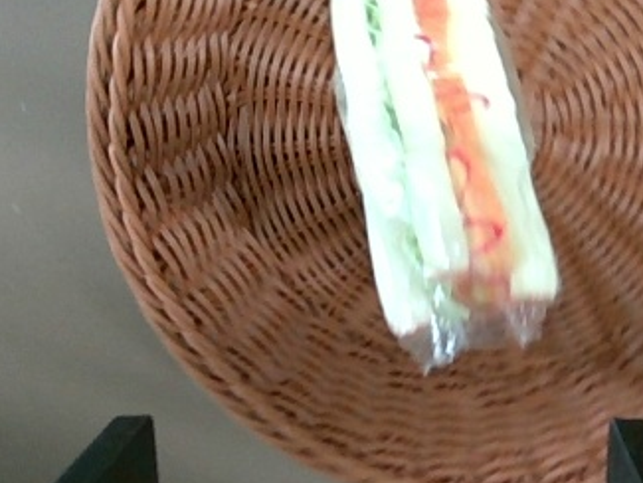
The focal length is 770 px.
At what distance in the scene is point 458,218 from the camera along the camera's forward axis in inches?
7.85

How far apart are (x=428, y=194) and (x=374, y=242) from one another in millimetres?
19

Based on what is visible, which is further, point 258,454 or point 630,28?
point 258,454

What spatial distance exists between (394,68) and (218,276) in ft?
0.40

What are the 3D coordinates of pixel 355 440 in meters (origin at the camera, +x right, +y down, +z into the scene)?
(0.014, 0.076, 0.305)

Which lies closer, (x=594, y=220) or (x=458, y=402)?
(x=594, y=220)

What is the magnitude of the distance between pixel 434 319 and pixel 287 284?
0.460ft

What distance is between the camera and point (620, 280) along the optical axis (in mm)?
301

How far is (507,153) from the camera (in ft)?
0.67

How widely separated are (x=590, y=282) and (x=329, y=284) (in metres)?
0.11

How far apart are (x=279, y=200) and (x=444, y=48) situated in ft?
0.38

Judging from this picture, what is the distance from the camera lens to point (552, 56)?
0.28 meters

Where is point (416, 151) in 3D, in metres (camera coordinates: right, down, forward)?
(0.027, -0.025, 0.212)

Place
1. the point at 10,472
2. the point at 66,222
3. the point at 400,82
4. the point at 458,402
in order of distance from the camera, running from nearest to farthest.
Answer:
the point at 400,82 → the point at 458,402 → the point at 66,222 → the point at 10,472

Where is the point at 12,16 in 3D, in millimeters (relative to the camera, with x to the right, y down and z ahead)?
(-124, -92, 329)

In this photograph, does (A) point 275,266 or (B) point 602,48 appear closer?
(B) point 602,48

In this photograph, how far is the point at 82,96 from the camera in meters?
0.33

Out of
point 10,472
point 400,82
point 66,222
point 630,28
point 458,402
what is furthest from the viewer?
point 10,472

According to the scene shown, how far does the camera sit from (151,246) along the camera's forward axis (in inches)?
11.39

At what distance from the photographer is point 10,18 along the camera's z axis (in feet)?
1.08

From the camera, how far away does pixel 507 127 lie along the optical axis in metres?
0.21

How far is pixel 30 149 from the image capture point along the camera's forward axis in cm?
34.3

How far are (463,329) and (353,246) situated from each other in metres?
0.12
